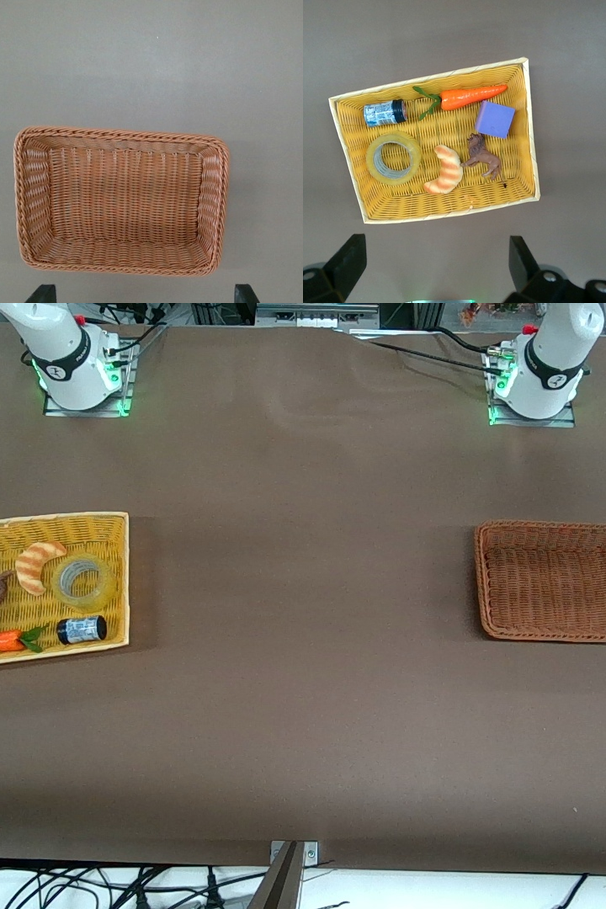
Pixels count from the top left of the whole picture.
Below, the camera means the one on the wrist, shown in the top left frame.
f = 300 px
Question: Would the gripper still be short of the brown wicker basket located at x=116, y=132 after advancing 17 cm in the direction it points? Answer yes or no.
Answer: Yes.

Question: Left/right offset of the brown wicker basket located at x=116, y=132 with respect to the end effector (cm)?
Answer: 6.5 cm to the left.

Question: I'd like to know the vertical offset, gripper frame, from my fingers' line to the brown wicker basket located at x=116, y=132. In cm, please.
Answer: 10.4 cm up.

